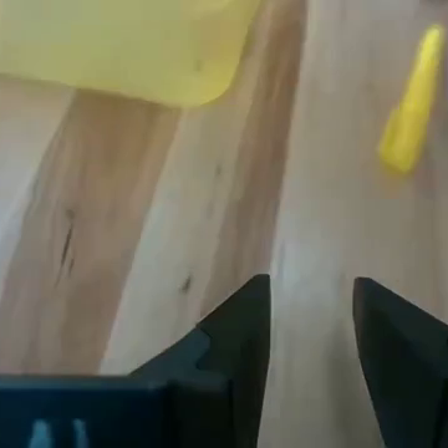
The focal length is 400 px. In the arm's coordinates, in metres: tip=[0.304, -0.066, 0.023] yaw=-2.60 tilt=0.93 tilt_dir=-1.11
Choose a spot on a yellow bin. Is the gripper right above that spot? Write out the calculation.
Yellow bin: at (151, 50)
Where the gripper would land: (310, 319)
Gap right in the picture: about -0.054 m
Gap up in the picture: about 0.075 m
Picture right, in the arm's axes = (cos(yaw), sin(yaw)) = (cos(-2.60), sin(-2.60)) = (-0.857, -0.516)
Picture up, in the arm's axes = (-sin(yaw), cos(yaw)) = (0.516, -0.857)
Move = gap right * picture right + gap up * picture up = -0.054 * (-0.857, -0.516) + 0.075 * (0.516, -0.857) = (0.085, -0.036) m
Goal = tip + move = (0.304, -0.066) + (0.085, -0.036) = (0.389, -0.102) m
Distance to move = sqrt(0.085^2 + (-0.036)^2) = 0.092 m
Lined up (within 0.02 m)? 0.092 >= 0.02, so no
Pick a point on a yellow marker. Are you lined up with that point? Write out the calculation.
Yellow marker: at (406, 128)
Where the gripper would land: (310, 319)
Gap right in the picture: about 0.038 m
Gap up in the picture: about 0.073 m
Picture right, in the arm's axes = (cos(yaw), sin(yaw)) = (cos(-2.60), sin(-2.60)) = (-0.857, -0.516)
Picture up, in the arm's axes = (-sin(yaw), cos(yaw)) = (0.516, -0.857)
Move = gap right * picture right + gap up * picture up = 0.038 * (-0.857, -0.516) + 0.073 * (0.516, -0.857) = (0.005, -0.082) m
Goal = tip + move = (0.304, -0.066) + (0.005, -0.082) = (0.309, -0.148) m
Distance to move = sqrt(0.005^2 + (-0.082)^2) = 0.082 m
Lined up (within 0.02 m)? 0.082 >= 0.02, so no
